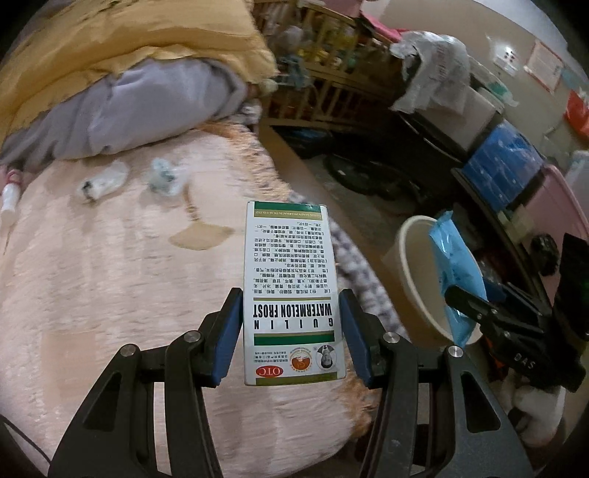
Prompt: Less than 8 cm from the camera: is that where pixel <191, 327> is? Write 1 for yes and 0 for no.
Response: 0

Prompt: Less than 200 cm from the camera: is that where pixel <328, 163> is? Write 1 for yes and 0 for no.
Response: 1

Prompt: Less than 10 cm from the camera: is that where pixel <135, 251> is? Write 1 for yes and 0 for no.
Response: 0

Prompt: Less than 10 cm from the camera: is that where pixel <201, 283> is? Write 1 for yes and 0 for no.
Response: 0

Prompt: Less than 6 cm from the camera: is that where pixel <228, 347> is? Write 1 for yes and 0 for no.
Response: 0

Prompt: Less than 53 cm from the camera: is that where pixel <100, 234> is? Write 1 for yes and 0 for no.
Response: 1

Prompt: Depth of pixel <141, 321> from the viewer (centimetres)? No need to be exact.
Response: Approximately 17 cm.

